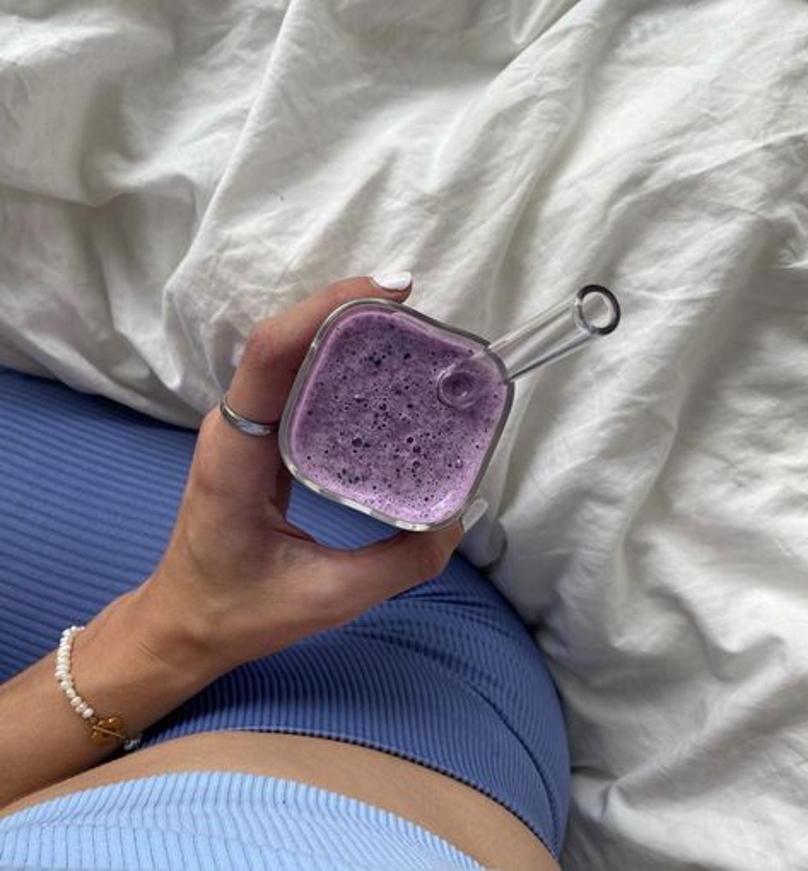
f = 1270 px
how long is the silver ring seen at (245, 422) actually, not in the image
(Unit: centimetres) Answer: 2.2
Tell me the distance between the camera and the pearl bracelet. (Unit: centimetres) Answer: 49.9
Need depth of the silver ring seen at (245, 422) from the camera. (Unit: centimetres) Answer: 45.4
